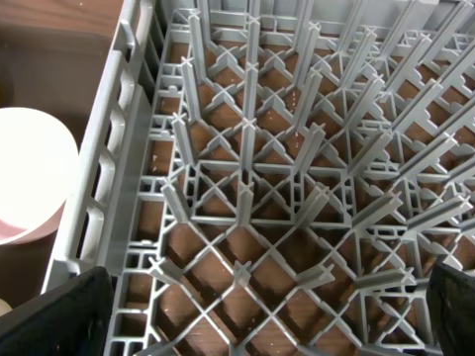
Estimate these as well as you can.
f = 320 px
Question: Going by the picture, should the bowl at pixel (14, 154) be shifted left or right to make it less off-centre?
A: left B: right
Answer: B

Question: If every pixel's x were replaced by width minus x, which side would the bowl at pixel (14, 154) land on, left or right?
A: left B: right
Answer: B

